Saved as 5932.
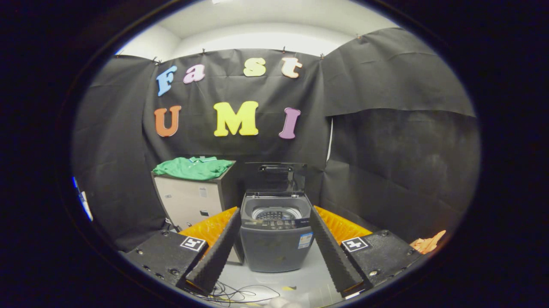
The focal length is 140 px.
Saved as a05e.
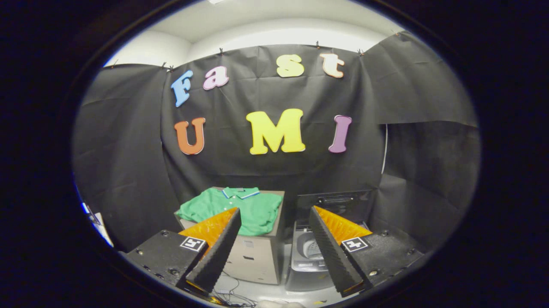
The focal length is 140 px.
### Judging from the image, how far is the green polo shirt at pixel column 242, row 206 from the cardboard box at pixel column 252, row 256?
Estimated: 228 mm.

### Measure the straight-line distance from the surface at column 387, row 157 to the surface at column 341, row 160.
Looks like 371 mm.

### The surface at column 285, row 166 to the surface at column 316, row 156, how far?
That's roughly 217 mm.

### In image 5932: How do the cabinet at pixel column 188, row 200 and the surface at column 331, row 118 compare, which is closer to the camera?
Should be the cabinet at pixel column 188, row 200.

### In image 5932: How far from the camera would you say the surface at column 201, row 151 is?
I'd estimate 1031 mm.

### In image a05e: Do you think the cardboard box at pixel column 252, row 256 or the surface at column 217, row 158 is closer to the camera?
Going with the cardboard box at pixel column 252, row 256.

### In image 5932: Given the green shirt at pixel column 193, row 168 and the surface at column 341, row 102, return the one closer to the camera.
The green shirt at pixel column 193, row 168 is the nearer one.

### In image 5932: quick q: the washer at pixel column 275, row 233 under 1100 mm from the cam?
Yes.

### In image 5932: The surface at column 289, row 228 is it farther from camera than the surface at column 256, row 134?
No.

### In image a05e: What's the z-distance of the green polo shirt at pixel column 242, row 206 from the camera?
Looks like 437 mm.

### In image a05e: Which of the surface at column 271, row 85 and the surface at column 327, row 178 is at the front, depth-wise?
The nearer one is the surface at column 271, row 85.

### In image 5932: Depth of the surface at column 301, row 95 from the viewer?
About 1048 mm from the camera.

